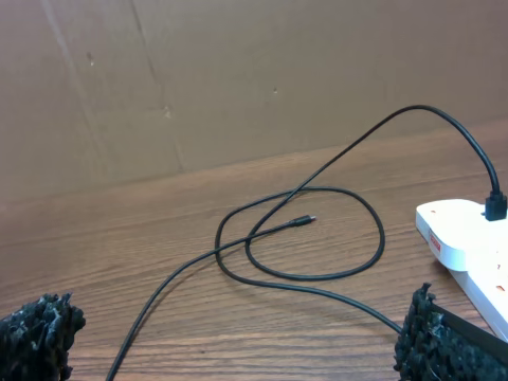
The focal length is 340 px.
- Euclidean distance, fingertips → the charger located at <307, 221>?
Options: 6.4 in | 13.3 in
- 13.3 in
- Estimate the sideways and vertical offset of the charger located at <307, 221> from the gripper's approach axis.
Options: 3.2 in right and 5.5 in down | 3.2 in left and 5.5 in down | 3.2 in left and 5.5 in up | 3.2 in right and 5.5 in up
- 3.2 in right and 5.5 in down
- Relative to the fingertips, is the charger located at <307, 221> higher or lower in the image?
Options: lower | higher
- higher
